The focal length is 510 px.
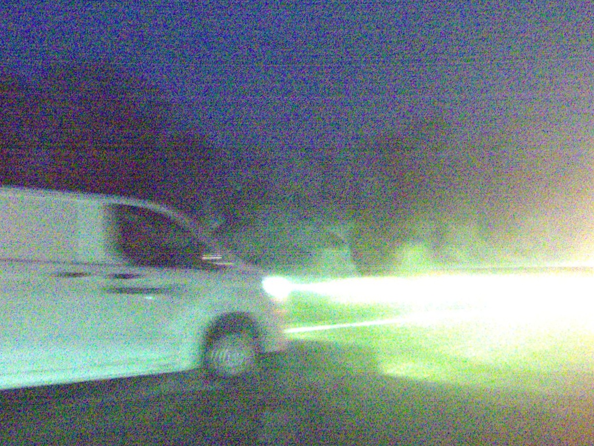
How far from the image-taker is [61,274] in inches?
184

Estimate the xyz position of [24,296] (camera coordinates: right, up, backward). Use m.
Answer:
(-2.34, -0.61, -4.31)

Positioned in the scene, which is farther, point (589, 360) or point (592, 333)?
point (592, 333)

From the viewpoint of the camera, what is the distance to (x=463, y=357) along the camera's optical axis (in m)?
6.76

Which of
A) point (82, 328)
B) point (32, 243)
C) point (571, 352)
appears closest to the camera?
point (32, 243)

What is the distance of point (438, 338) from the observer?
8.00 meters

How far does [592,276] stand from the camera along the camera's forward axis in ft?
53.4

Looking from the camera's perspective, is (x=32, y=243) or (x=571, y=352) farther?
(x=571, y=352)

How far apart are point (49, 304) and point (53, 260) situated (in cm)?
42

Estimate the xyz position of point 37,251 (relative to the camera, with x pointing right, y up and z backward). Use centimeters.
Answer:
(-227, -24, -441)

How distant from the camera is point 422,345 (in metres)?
7.38

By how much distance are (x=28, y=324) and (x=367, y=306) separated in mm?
7631

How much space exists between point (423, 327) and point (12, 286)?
22.2 feet

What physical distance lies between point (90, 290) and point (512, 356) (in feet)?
17.5

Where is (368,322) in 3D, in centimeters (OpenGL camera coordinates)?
(135, -179, -959)

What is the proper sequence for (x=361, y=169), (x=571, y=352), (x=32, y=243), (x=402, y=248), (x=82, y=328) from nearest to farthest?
(x=361, y=169)
(x=32, y=243)
(x=82, y=328)
(x=571, y=352)
(x=402, y=248)

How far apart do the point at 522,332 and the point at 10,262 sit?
7.74 meters

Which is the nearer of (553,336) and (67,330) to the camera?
(67,330)

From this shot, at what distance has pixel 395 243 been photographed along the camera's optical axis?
62.1 metres

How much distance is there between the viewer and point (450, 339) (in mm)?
7973

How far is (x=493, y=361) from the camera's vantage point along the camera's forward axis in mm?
6538

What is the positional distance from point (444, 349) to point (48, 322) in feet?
16.6

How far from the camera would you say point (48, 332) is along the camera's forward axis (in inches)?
174
